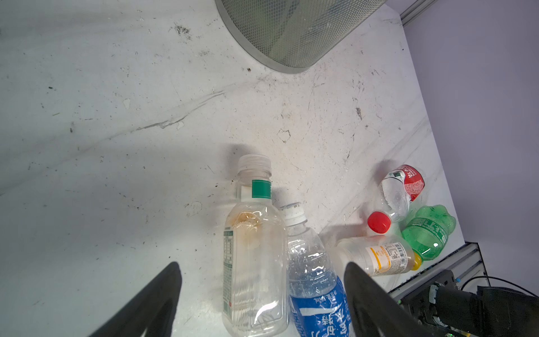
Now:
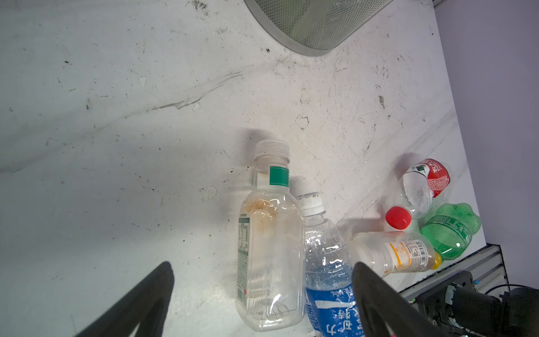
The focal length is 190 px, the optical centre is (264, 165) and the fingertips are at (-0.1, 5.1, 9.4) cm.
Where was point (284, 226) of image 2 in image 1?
[269, 237]
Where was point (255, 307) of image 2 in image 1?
[240, 320]
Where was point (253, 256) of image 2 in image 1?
[237, 268]
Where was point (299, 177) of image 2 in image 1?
[283, 188]
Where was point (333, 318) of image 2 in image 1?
[317, 325]
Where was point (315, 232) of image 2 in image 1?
[299, 241]
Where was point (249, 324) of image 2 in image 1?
[234, 336]
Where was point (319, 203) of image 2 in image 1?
[301, 213]
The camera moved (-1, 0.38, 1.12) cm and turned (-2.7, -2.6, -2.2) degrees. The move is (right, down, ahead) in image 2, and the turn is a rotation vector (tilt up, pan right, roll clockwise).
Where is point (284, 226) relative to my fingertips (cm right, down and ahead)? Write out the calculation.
In image 1: (269, 237)
Lens distortion: small
Without the rotation = (269, 237) rotated by (2.7, 2.6, 2.2) degrees = (275, 227)
Shift in x = 275 - 284 = -9 px, too small to triangulate
Depth by eye ≈ 18.3 cm
Right of the camera ≈ 1.9 cm
Down from the camera ≈ 5.5 cm
From the fingertips = (right, down, depth) - fingertips = (1.9, 5.5, 18.3) - (-0.1, 5.1, 9.4) = (2.0, 0.4, 8.9) cm
Between the fingers? no
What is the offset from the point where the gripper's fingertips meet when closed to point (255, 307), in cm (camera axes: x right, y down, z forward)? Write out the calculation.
In image 1: (240, 320)
Lens distortion: small
Without the rotation = (240, 320) rotated by (2.7, 2.6, 2.2) degrees = (244, 304)
Shift in x = 244 - 255 = -11 px
Pixels from centre = 244 - 264 = -20 px
Depth = (focal length * move right - pixels from centre * move ahead) / shift = (190 * (-1) - (-20) * 1.12) / (-11) = (-190 - (-22.4)) / (-11) = -167.6 / (-11) = 15.2 cm
Right of the camera ≈ -0.8 cm
Down from the camera ≈ 10.6 cm
From the fingertips = (right, down, depth) - fingertips = (-0.8, 10.6, 15.2) - (-0.1, 5.1, 9.4) = (-0.7, 5.5, 5.8) cm
Between the fingers? no
